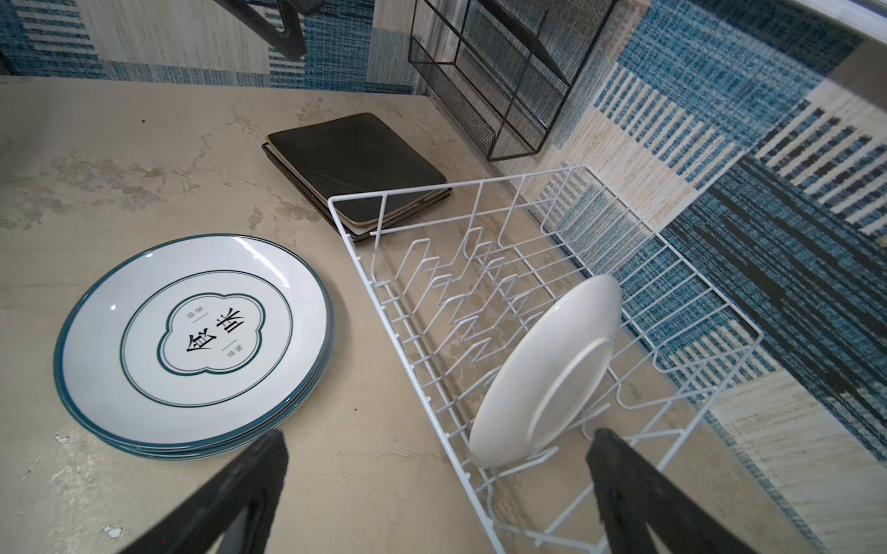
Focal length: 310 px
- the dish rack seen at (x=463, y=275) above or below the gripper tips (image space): above
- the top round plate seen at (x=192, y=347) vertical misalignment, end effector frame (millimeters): 101 down
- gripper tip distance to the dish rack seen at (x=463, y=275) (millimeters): 369
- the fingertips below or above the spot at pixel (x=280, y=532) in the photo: above
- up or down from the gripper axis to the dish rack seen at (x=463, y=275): down
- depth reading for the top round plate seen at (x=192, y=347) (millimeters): 291
